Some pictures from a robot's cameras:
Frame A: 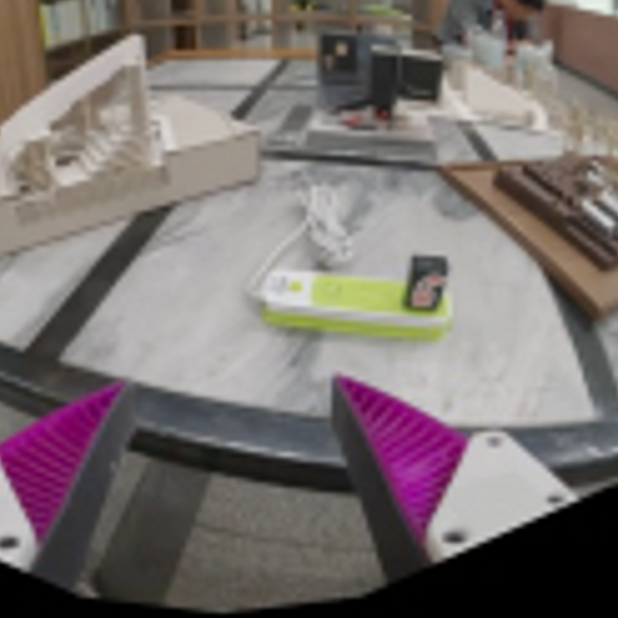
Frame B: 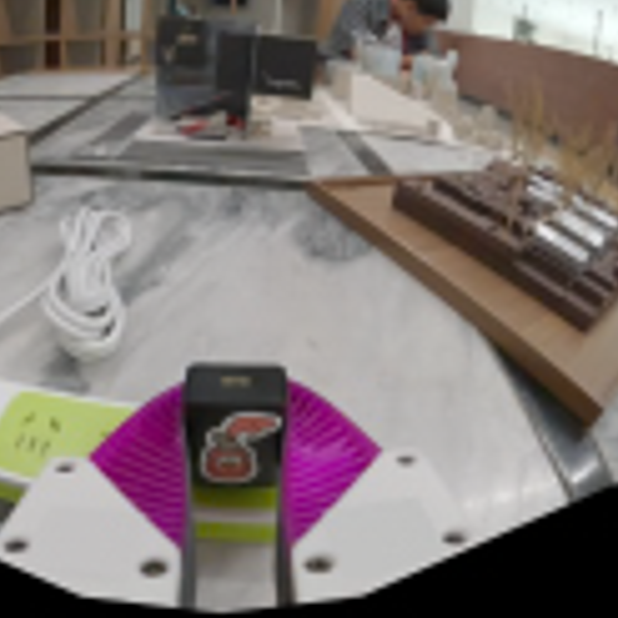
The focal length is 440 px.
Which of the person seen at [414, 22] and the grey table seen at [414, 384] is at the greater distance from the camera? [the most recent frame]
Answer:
The person.
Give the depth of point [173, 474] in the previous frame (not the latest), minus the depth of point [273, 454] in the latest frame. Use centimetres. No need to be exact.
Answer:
64 centimetres.
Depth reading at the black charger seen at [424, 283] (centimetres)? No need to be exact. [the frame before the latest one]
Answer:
42 centimetres.
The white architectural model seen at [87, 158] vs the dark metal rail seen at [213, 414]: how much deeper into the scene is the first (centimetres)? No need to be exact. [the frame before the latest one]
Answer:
19 centimetres.
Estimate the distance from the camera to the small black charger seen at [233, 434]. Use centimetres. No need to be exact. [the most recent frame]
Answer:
13 centimetres.
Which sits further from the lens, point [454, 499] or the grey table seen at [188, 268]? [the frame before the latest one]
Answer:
The grey table seen at [188, 268].
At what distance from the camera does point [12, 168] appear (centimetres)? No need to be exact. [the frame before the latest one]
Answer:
46 centimetres.
